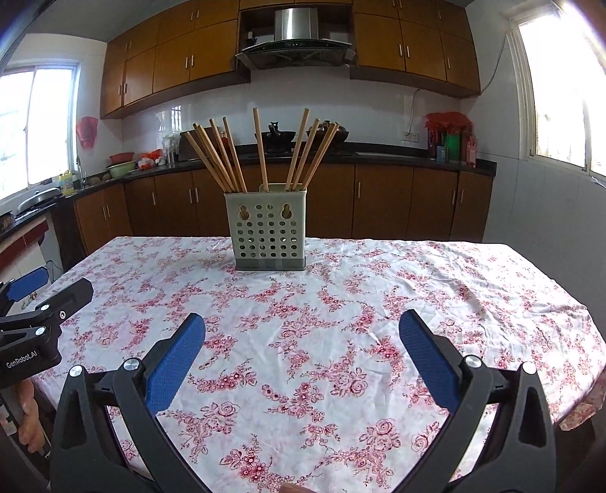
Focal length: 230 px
The spot at (295, 120) vs the spot at (253, 358): is the first one nearer the camera?

No.

Find the depth of the spot at (163, 99). In m, please. Number only.

1.64

Find the real distance, not the image one, between the spot at (295, 120) and the spot at (163, 99). In m, please. Number only.

1.35

depth from camera for the spot at (406, 225)
In m, please. Number only.

1.56

What is the distance between the spot at (286, 426) and the spot at (253, 358), measured point to point? In m, please. Number only.

0.09

How far from the camera would you say the spot at (407, 91) is? In m, please. Number only.

1.62

Give me the direct distance from the spot at (406, 225) to the spot at (407, 91). In m, please. Number only.

1.27

How far from the camera would you say the spot at (286, 426) is? In m, please. Number only.

0.16

